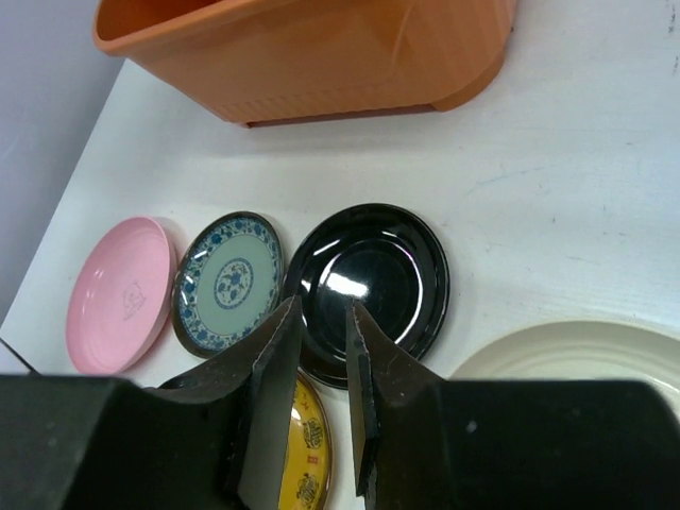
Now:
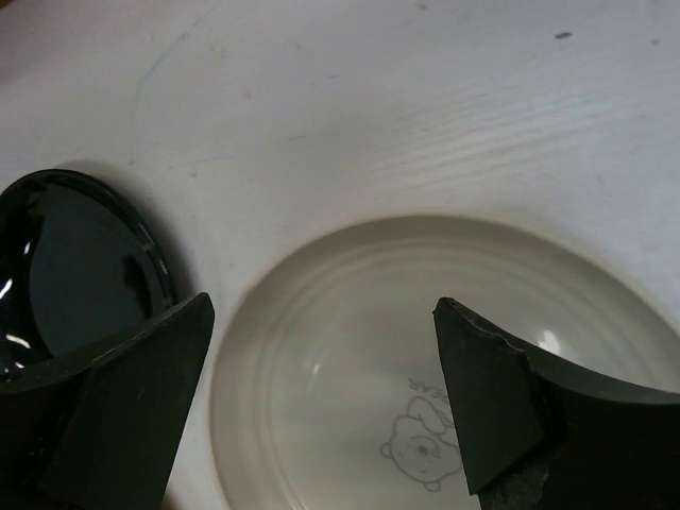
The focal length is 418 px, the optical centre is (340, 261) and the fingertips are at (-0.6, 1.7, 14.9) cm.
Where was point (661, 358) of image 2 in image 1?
out of view
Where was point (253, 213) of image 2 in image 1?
[520, 290]
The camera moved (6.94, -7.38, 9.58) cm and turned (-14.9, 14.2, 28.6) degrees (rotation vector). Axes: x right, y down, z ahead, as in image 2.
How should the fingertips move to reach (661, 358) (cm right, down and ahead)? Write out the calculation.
In image 1: out of view, so can't triangulate
Estimated depth ≈ 13.8 cm
Right of the camera ≈ 10.8 cm
Down from the camera ≈ 3.3 cm
Offset = (right, down, depth) - fingertips = (10.8, 3.3, 13.8) - (-0.6, 1.7, 14.9) = (11.4, 1.6, -1.1) cm
Between the fingers? no
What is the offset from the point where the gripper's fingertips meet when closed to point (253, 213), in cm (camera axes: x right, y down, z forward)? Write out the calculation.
In image 1: (520, 290)
Lens distortion: small
With the camera's turn undone = (520, 290) rotated by (14.9, -14.2, -28.6) degrees = (381, 123)
Disparity in x = 381 - 253 = 128 px
Pixels from centre = 381 - 340 = 41 px
Depth = (focal length * move right - pixels from centre * move ahead) / disparity = (418 * 6.94 - 41 * 9.58) / 128 = (2900.92 - 392.78) / 128 = 2508.14 / 128 = 19.6 cm
Right of the camera = (x - centre x) * depth / focal length = (253 - 340) * 19.6 / 418 = -4.1 cm
Down from the camera = (y - centre y) * depth / focal length = (213 - 261) * 19.6 / 418 = -2.3 cm
Offset = (right, down, depth) - fingertips = (-4.1, -2.3, 19.6) - (-0.6, 1.7, 14.9) = (-3.5, -4.0, 4.7) cm
Between the fingers? no
